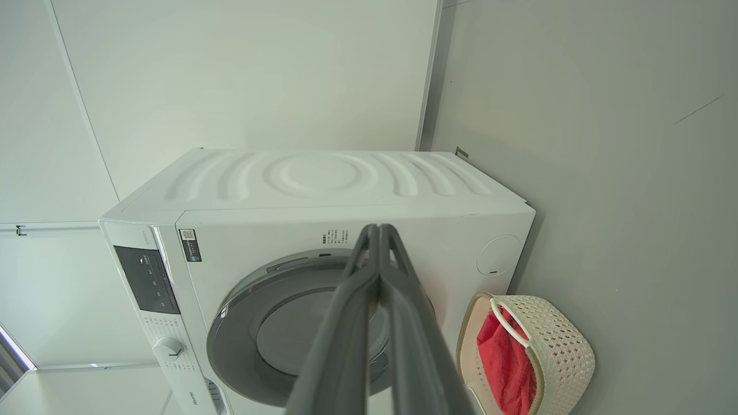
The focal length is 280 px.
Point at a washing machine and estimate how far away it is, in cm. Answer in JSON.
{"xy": [232, 235], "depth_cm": 46.5}
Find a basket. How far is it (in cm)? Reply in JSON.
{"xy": [557, 346], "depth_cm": 42.3}
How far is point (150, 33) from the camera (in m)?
0.77
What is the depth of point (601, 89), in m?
0.43
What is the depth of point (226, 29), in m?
0.79
